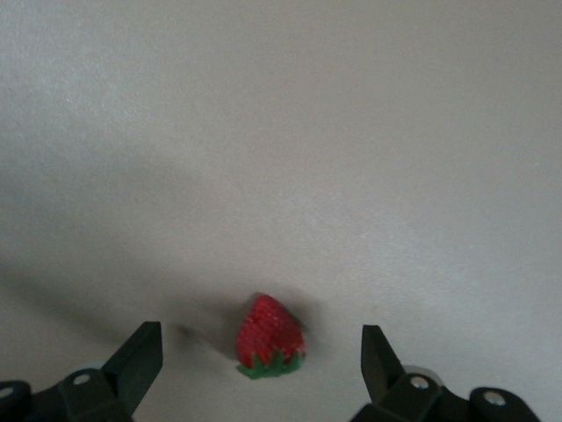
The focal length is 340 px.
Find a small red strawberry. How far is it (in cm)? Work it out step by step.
Pixel: (270, 343)
Edges: (267, 295), (272, 375)
Apparent size = √((272 − 267)² + (375 − 295)²) = 80 px
Actual size ≈ 3.5 cm
Distance = focal length × actual size ÷ apparent size = 340 × 3.5 ÷ 80 = 14.9 cm
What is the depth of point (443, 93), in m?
0.185
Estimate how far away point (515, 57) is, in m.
0.193
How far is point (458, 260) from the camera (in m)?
0.187
